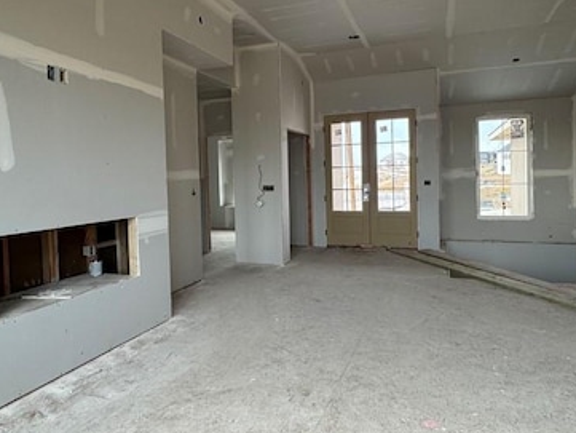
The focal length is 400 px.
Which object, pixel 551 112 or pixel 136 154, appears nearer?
pixel 136 154

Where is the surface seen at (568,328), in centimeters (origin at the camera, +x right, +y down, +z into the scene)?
(224, 87, 328)

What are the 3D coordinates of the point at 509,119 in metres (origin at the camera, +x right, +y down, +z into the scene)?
(4.46, -1.99, 7.98)

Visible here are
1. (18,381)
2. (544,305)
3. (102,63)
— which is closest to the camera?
(18,381)

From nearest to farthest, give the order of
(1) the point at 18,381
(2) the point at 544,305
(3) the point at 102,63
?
(1) the point at 18,381, (3) the point at 102,63, (2) the point at 544,305

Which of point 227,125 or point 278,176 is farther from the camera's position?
point 227,125

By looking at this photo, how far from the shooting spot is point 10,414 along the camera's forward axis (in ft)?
7.36

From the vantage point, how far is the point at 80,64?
265 cm

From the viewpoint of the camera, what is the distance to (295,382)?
2517 millimetres

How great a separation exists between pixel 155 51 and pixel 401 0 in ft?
9.31

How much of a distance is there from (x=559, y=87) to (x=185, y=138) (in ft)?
22.0

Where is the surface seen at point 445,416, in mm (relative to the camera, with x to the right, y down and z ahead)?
(806, 1004, 2140)

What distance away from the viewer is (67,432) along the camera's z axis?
2088 mm

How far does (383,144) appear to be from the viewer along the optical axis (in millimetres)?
6988

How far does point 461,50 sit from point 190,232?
4.87 metres

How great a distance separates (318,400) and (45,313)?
172 centimetres

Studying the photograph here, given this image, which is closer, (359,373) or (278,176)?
(359,373)

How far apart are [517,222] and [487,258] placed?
914mm

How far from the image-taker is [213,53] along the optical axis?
13.9ft

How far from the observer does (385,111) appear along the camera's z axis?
22.6ft

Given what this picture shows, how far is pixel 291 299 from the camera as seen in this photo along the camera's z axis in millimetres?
4237

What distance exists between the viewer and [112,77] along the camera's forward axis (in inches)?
115

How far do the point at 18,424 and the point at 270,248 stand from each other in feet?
13.0
